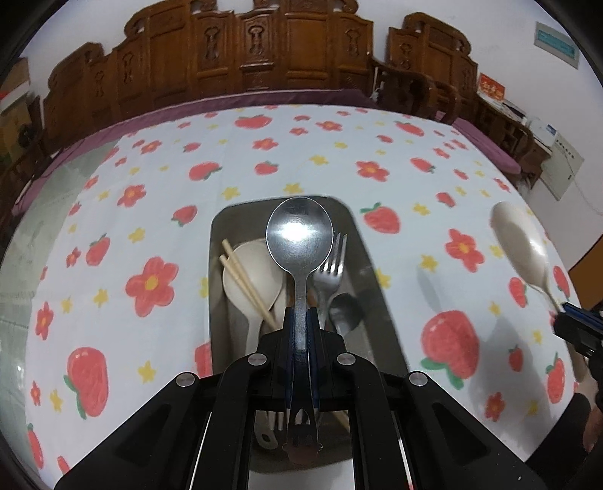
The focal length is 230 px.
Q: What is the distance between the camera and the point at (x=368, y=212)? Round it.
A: Roughly 28cm.
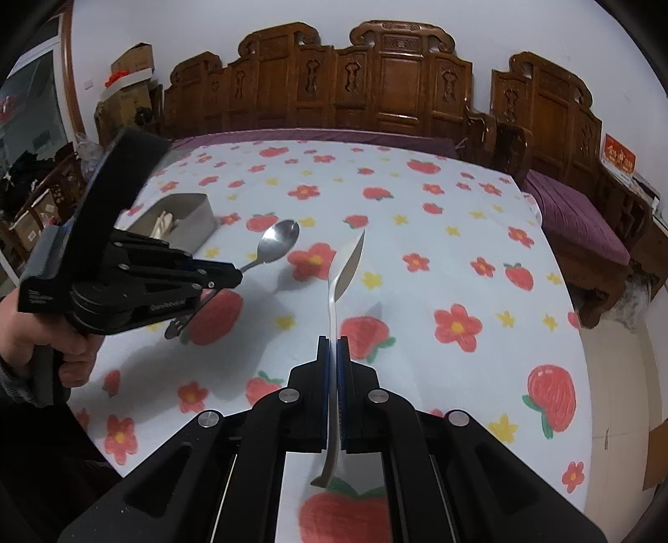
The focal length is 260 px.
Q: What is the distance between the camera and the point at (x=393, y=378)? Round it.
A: Roughly 21cm.
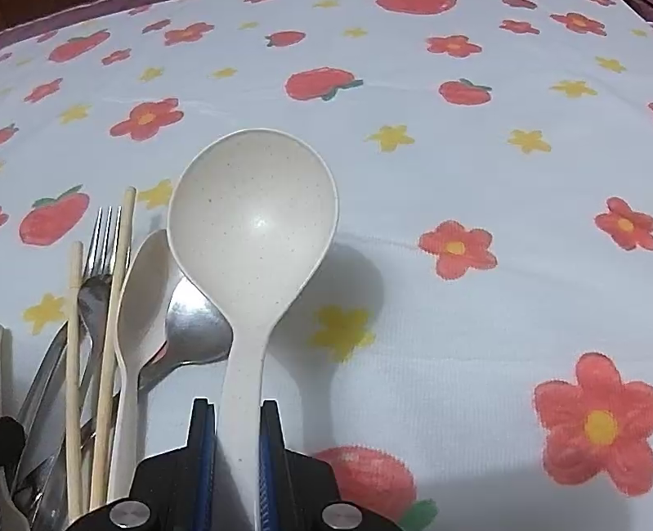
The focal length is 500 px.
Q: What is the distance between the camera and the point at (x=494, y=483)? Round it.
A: Roughly 15cm.
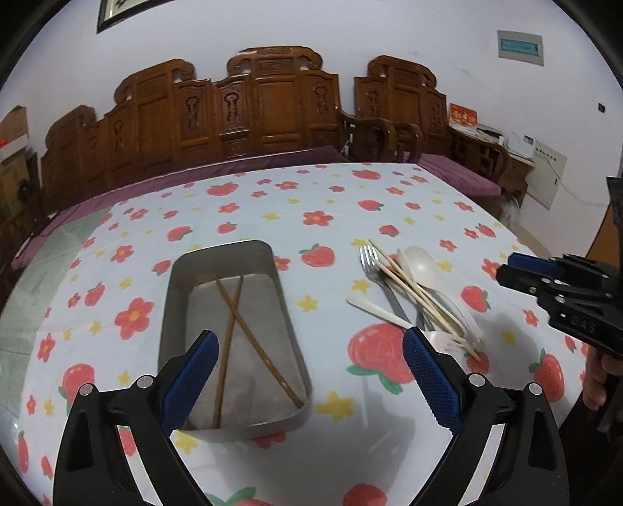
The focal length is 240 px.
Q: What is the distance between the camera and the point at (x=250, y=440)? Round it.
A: Roughly 16cm.
